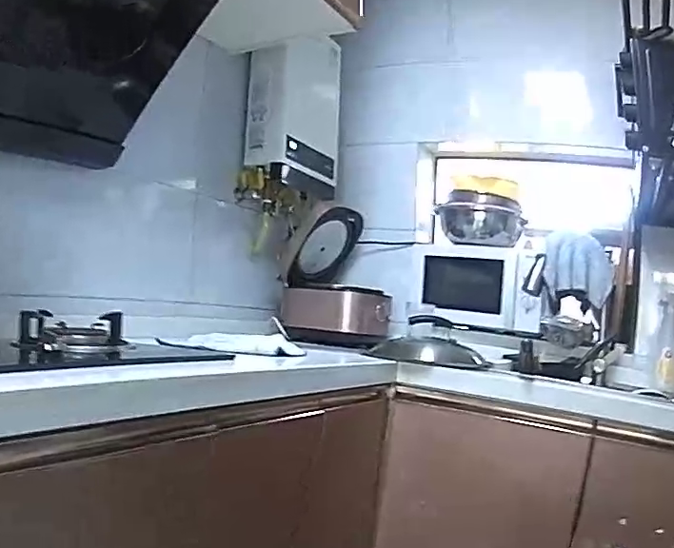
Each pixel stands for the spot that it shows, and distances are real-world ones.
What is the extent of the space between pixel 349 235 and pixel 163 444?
129.5 centimetres

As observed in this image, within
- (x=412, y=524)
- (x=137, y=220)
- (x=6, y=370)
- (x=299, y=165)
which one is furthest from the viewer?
(x=299, y=165)

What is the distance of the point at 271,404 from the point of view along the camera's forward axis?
84.5cm

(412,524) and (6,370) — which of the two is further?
(412,524)

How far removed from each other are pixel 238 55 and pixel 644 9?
44.47 inches

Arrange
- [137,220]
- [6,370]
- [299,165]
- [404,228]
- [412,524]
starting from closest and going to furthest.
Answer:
[6,370] → [412,524] → [137,220] → [299,165] → [404,228]

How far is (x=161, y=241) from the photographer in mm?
1413

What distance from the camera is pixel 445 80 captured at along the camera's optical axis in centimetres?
189.5

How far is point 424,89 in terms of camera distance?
1.92 m

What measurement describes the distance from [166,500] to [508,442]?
750 mm

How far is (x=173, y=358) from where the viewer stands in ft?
2.59

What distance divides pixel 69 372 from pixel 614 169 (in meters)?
1.69

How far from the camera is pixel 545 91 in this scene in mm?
1751

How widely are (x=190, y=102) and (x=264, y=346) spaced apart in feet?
2.62

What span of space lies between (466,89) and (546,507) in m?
1.33

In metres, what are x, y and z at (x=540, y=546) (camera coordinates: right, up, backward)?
(0.443, -0.527, -1.065)

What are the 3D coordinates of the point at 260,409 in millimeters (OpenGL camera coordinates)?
(-109, -194, -816)

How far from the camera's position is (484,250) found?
5.687ft

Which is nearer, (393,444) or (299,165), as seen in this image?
(393,444)

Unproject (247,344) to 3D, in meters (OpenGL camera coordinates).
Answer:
(-0.166, -0.131, -1.066)

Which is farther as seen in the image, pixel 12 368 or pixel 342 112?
pixel 342 112

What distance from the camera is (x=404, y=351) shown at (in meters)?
1.32

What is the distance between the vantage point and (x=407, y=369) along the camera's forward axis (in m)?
1.25
